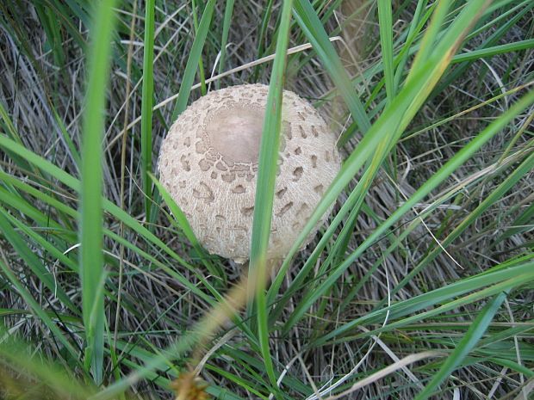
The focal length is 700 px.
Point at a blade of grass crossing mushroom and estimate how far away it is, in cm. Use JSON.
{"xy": [186, 228], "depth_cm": 42.3}
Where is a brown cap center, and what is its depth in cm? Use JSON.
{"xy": [236, 133], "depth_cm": 47.2}
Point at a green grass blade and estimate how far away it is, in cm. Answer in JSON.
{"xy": [411, 203], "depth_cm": 37.7}
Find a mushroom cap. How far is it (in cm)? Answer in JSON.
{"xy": [232, 169], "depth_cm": 45.8}
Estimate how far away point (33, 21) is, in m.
0.616
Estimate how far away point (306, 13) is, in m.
0.433
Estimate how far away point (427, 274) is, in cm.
56.6
